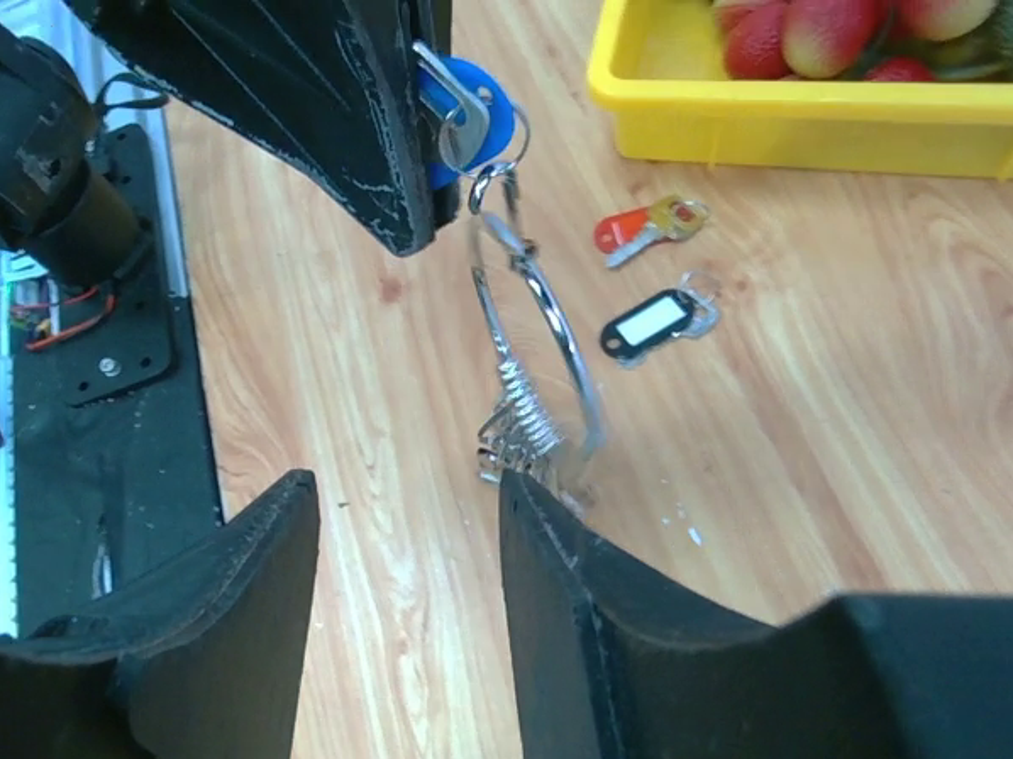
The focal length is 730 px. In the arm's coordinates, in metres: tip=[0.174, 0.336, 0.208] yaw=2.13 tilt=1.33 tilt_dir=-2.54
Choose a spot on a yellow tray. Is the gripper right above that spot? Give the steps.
Yellow tray: pixel (968, 131)
Going straight down, the gripper lands at: (490, 630)
Offset right in the picture ≈ 0.223 m
Offset up in the picture ≈ 0.191 m
Picture right, in the arm's axes = (cos(yaw), sin(yaw)) = (cos(2.13), sin(2.13)) = (-0.531, 0.848)
Picture up, in the arm's axes = (-sin(yaw), cos(yaw)) = (-0.848, -0.531)
Move = offset right × picture right + offset up × picture up = 0.223 × (-0.531, 0.848) + 0.191 × (-0.848, -0.531) = (-0.280, 0.088) m
Goal = tip + move = (0.174, 0.336) + (-0.280, 0.088) = (-0.106, 0.424) m
Length of the move = √((-0.280)² + 0.088²) = 0.294 m
Lined up (within 0.02 m)? 0.294 ≥ 0.02, so no
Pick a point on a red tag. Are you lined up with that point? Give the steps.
Red tag: pixel (619, 227)
Going straight down, the gripper lands at: (490, 630)
Offset right in the picture ≈ 0.079 m
Offset up in the picture ≈ 0.196 m
Picture right, in the arm's axes = (cos(yaw), sin(yaw)) = (cos(2.13), sin(2.13)) = (-0.531, 0.848)
Picture up, in the arm's axes = (-sin(yaw), cos(yaw)) = (-0.848, -0.531)
Move = offset right × picture right + offset up × picture up = 0.079 × (-0.531, 0.848) + 0.196 × (-0.848, -0.531) = (-0.208, -0.037) m
Goal = tip + move = (0.174, 0.336) + (-0.208, -0.037) = (-0.034, 0.299) m
Length of the move = √((-0.208)² + (-0.037)²) = 0.211 m
Lined up (within 0.02 m)? 0.211 ≥ 0.02, so no
